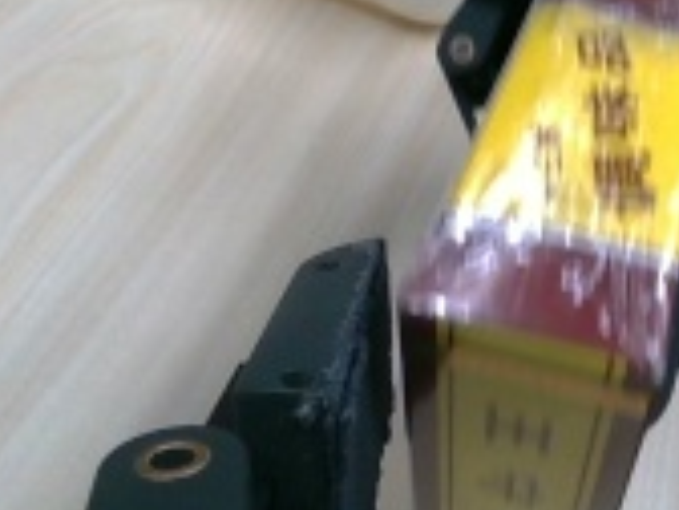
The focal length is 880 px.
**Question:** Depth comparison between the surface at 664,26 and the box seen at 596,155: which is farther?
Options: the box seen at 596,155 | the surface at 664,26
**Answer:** the surface at 664,26

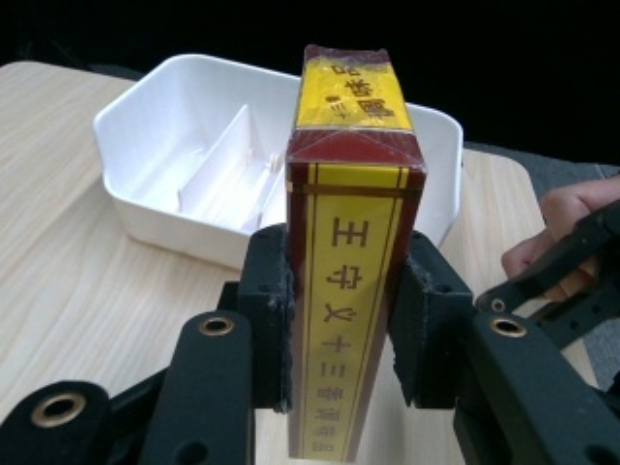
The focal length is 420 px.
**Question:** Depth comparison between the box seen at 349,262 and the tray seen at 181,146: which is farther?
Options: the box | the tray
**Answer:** the tray

